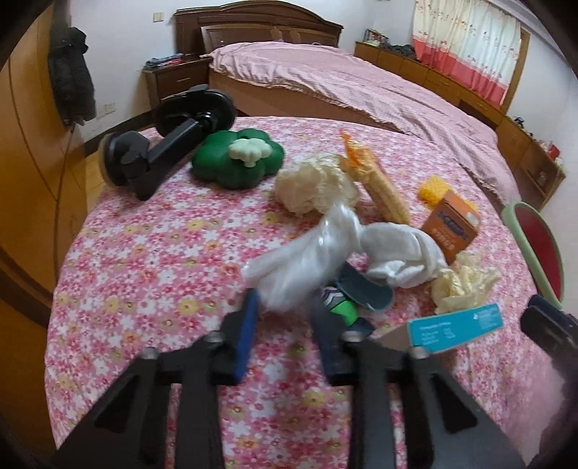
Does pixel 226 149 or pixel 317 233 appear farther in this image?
pixel 226 149

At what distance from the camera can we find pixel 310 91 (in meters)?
0.810

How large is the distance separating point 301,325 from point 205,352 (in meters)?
0.072

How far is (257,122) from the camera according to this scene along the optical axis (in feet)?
0.946

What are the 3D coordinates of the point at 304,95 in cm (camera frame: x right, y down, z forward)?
(7.8, -63.5, 83.1)

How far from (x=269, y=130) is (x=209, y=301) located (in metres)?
0.236

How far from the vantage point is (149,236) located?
154 mm

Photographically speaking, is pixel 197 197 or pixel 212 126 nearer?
pixel 197 197

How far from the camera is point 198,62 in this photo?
1.064 meters

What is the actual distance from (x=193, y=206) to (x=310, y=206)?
9.8 cm

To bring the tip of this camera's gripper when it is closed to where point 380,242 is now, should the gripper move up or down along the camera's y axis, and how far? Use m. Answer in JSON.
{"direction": "up", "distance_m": 0.032}

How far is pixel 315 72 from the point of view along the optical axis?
2.896ft

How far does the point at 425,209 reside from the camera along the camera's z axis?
0.209 metres

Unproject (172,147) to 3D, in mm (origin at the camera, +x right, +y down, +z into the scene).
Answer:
(-109, -87, 178)

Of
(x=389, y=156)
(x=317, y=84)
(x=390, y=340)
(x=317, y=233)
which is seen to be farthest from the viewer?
(x=317, y=84)

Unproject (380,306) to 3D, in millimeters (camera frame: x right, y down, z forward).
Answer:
(55, 40, 119)

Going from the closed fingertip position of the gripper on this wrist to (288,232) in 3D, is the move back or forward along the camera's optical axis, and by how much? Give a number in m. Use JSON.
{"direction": "forward", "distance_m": 0.040}

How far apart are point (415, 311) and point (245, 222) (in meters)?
0.146

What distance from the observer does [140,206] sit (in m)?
0.173

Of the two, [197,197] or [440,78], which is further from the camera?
[440,78]

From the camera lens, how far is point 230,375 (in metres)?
0.063

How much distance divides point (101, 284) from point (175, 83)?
1562mm

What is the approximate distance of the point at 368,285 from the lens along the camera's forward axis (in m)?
0.126

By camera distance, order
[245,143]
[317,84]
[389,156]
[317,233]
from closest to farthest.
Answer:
[317,233] → [245,143] → [389,156] → [317,84]

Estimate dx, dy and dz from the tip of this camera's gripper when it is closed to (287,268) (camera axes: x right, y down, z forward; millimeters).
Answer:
(0, -20, -19)

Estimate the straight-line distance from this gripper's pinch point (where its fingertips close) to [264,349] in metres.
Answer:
0.035

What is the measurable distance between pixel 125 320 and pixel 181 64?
1625mm
